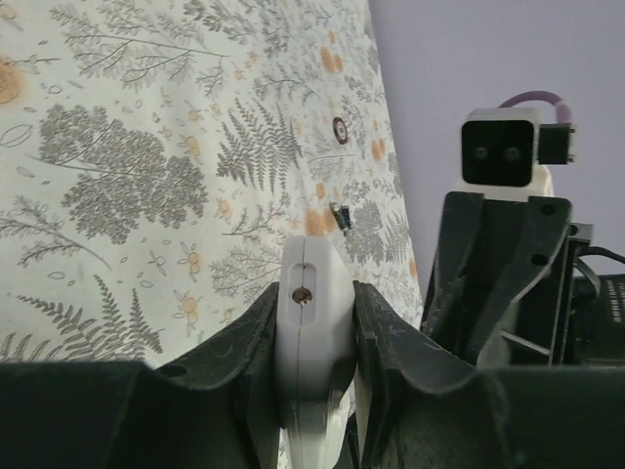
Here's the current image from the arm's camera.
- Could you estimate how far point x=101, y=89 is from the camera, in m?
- 0.286 m.
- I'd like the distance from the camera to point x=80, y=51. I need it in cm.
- 27.7 cm.
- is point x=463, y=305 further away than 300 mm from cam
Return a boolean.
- False
